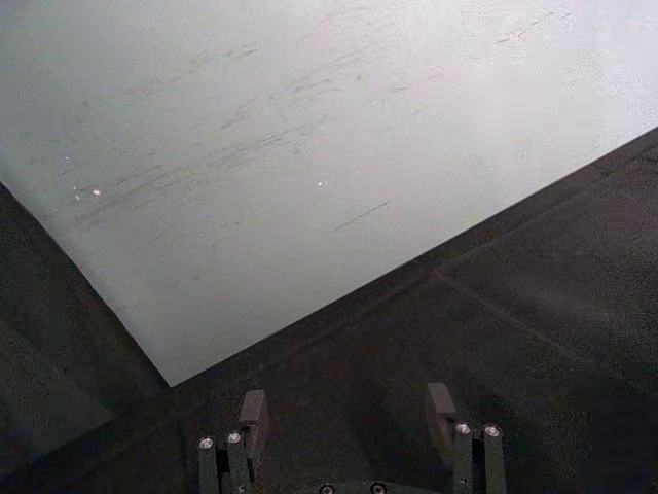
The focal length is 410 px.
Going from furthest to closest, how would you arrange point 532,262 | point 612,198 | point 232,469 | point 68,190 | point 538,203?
point 68,190 → point 538,203 → point 612,198 → point 532,262 → point 232,469

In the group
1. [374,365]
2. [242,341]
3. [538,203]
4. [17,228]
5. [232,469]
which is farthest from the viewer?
[242,341]

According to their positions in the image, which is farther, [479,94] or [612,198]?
[479,94]

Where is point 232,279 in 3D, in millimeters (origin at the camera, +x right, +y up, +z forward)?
(-172, -68, 713)

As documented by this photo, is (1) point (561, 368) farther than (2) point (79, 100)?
No

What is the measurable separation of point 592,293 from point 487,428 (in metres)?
0.240

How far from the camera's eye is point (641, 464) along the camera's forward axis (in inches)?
8.73

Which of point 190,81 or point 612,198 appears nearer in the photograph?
point 612,198

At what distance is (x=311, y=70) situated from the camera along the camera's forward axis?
0.653 metres

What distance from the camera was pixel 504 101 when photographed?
793 millimetres

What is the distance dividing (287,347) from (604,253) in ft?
1.010

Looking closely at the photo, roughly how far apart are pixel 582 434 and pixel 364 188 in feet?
1.825

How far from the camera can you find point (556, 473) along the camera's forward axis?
0.227m

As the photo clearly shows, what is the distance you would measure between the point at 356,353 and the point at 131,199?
45.1 centimetres

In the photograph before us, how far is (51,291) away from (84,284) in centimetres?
4.4

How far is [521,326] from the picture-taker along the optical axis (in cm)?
32.2

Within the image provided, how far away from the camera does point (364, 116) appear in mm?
707

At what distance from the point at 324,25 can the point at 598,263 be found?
52.3cm

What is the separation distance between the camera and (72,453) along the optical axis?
384 mm

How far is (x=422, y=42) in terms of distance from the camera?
0.702 m

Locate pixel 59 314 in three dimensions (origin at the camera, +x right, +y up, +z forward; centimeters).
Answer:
(-38.3, -10.4, 56.6)

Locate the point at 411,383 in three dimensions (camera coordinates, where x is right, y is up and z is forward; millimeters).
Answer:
(63, -110, 312)

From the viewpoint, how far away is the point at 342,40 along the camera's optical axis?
65.6cm
